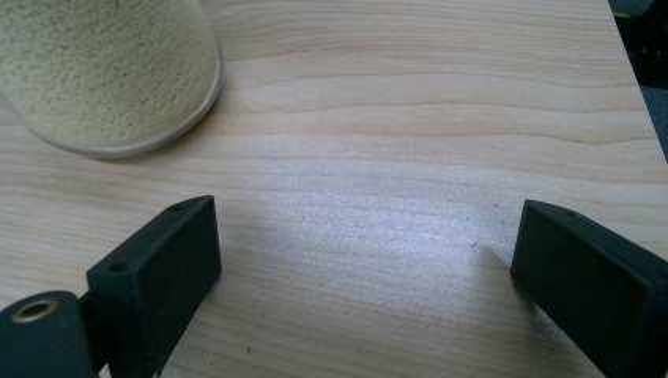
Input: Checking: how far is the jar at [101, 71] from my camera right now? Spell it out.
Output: eight centimetres
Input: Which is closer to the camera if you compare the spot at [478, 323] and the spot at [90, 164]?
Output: the spot at [478, 323]
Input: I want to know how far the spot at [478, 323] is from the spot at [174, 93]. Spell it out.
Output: nine centimetres
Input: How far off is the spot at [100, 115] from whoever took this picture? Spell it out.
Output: eight centimetres
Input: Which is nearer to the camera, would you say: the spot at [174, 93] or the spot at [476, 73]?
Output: the spot at [174, 93]
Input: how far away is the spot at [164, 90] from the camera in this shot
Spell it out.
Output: nine centimetres
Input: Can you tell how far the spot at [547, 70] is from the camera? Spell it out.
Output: eleven centimetres
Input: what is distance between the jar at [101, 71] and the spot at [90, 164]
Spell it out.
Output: three centimetres
